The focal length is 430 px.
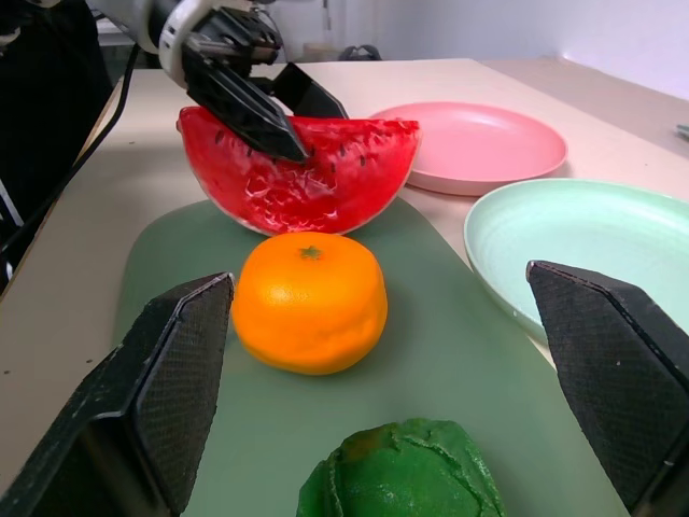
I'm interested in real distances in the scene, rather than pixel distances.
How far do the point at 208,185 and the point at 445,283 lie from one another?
16.2cm

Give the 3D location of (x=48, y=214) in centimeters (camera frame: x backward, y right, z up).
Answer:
(-33.0, -22.7, 3.2)

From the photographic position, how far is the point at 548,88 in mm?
620

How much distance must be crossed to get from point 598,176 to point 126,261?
403mm

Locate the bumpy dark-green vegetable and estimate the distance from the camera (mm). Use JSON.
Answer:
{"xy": [398, 474], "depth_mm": 118}

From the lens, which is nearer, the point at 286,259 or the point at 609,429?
the point at 609,429

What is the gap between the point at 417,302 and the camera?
0.249 m

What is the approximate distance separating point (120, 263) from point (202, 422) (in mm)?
236

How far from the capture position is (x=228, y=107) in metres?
0.231

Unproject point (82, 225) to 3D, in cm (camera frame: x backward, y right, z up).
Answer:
(-31.7, -19.3, 2.2)

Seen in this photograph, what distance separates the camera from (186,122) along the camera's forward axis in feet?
0.857

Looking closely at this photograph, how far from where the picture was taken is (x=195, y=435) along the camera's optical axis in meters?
0.075

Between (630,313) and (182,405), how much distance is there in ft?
0.244

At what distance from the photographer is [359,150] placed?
26.3cm

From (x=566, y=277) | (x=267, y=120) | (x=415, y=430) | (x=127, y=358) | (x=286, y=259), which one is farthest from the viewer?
(x=267, y=120)

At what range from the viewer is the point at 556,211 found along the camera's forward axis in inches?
12.63

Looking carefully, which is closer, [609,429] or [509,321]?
[609,429]

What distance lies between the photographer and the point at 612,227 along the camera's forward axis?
1.012 ft
